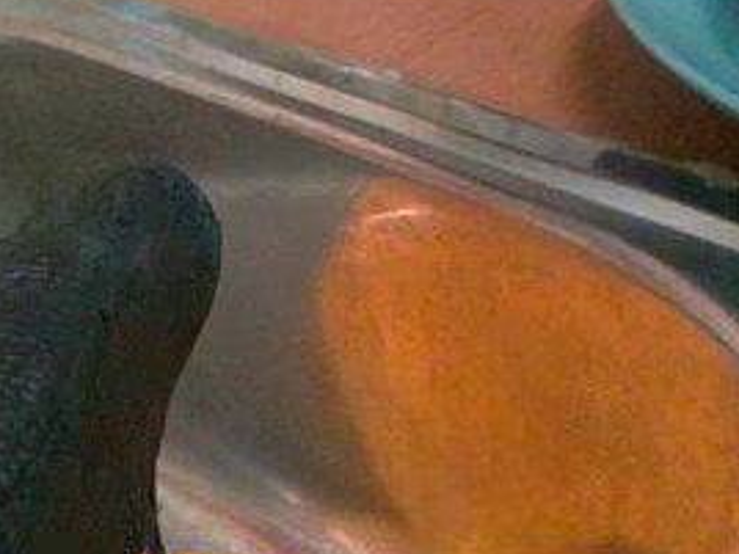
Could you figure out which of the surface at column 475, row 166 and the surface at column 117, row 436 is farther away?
surface at column 475, row 166

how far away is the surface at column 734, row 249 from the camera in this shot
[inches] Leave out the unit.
8.5

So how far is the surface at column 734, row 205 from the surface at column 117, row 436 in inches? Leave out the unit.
6.9

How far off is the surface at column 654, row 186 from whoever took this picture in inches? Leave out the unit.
9.2

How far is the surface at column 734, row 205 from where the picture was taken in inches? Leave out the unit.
8.9

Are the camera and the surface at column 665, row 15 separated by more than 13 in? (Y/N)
N

